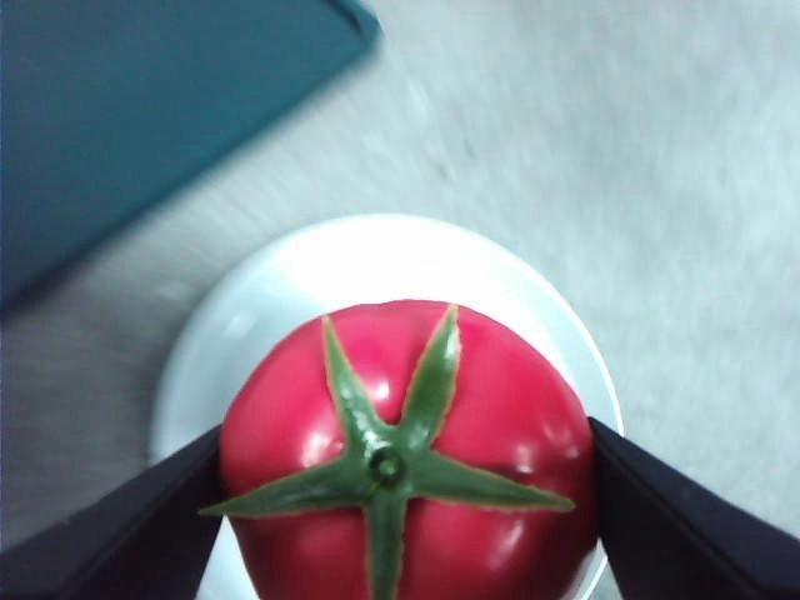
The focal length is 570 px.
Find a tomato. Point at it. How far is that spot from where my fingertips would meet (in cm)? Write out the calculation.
Where the fingertips would meet: pixel (413, 437), depth ≈ 12.3 cm
Tomato: pixel (406, 449), depth ≈ 10.4 cm
Ahead = object depth - fingertip depth = 10.4 - 12.3 = -1.9 cm
Right of the fingertips ≈ -0.1 cm
Down from the fingertips ≈ -0.2 cm
Total distance = √(ahead² + right² + down²) = √((-1.9)² + (-0.1)² + (-0.2)²) = 1.9 cm
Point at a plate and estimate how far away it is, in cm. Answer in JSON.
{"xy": [348, 261], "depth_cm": 26.2}
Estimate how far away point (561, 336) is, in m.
0.27
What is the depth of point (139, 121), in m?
0.27
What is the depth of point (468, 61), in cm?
34.5
